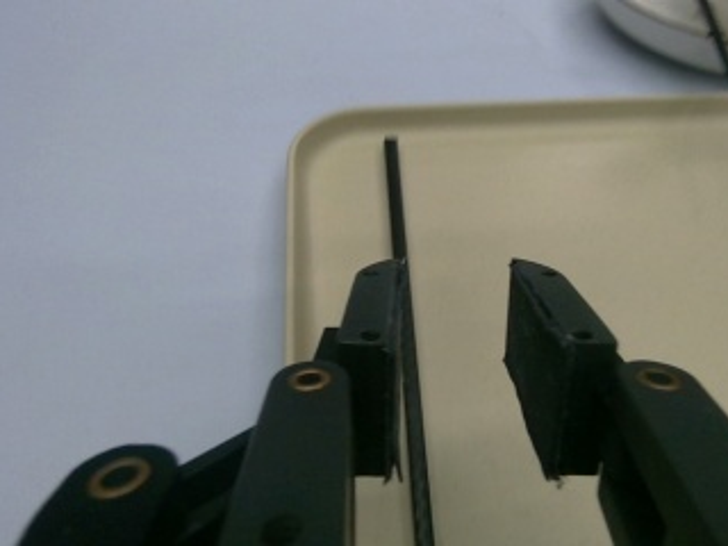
Query: Measure the straight-line distance from the black chopstick at (394, 196) to the spot at pixel (233, 249). I need it in centimetres.
Result: 6.7 centimetres
Query: Which one is more in the foreground, the spot at pixel (572, 305) or the black chopstick at (394, 196)?
Result: The spot at pixel (572, 305)
Query: Is it more than 30 centimetres from the camera to the spot at pixel (160, 212)?
Result: No
Query: Tell me the distance between the camera and the spot at pixel (697, 283). I need it in centimetres.
Result: 17.6 centimetres
Query: Checking: how far is the spot at pixel (315, 121) from my camera right now, in centimetres?
Result: 21.8 centimetres
